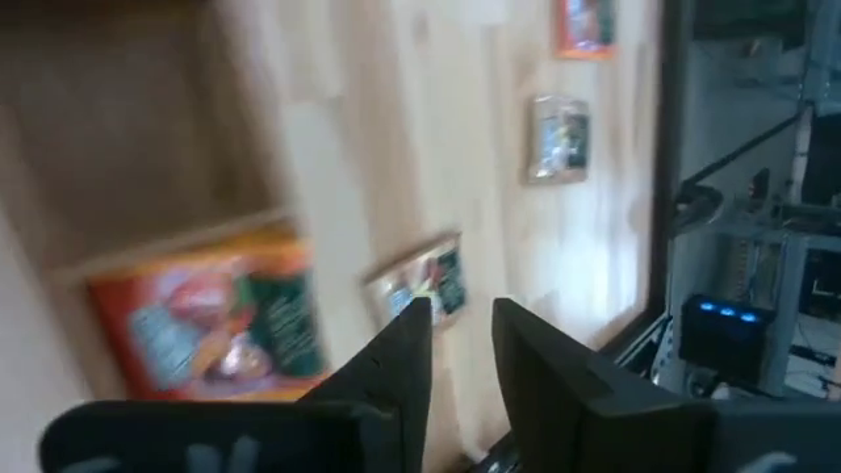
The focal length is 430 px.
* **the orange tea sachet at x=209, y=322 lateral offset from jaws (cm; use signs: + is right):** -8.3
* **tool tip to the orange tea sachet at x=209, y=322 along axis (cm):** 3.0
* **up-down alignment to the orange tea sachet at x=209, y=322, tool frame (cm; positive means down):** 2.3
